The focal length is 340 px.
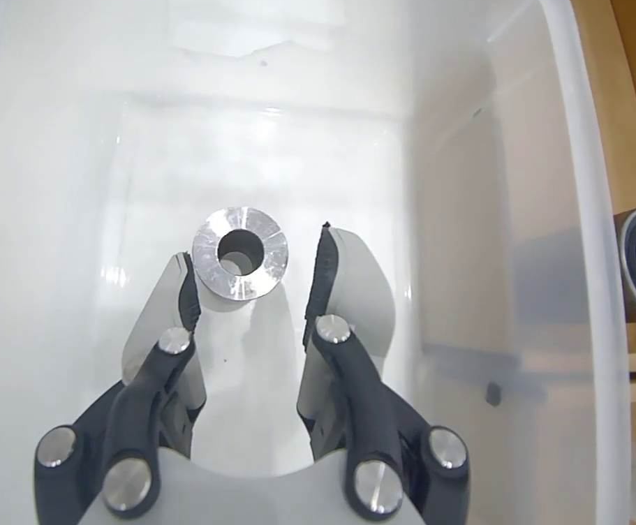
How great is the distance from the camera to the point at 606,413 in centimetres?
10.5

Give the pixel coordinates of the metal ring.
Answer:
[241, 261]

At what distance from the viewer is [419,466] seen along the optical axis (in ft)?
0.234

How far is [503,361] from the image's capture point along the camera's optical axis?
5.58 inches

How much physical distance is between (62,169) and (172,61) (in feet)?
0.247

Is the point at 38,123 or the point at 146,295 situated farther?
the point at 146,295

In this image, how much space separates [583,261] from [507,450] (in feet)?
0.253

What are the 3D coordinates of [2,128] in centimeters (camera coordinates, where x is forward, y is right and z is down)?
(8.2, -9.3, -4.0)

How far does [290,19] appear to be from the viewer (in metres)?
0.136

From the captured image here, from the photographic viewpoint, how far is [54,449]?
60 mm

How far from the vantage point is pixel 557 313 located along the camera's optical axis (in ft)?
0.398

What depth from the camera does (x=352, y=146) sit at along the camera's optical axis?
203 millimetres

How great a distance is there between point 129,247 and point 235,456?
12.0 centimetres

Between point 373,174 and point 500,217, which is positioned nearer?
point 500,217

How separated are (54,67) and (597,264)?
20.6 centimetres

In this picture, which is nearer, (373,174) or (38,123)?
(38,123)

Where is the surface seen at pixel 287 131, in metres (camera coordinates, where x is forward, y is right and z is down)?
(0.194, -0.019, -0.077)

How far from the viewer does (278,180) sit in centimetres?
18.8
